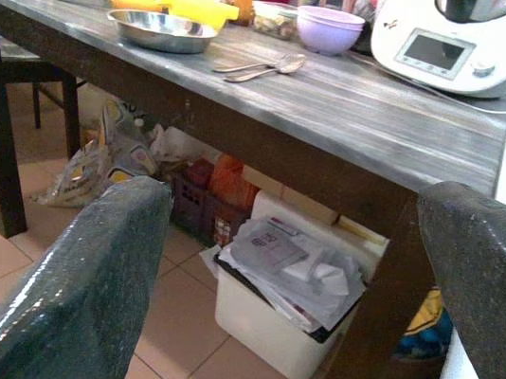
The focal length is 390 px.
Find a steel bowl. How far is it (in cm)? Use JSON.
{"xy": [181, 40], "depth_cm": 52.6}
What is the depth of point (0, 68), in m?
0.896
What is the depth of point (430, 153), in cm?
41.5
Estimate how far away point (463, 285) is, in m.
0.080
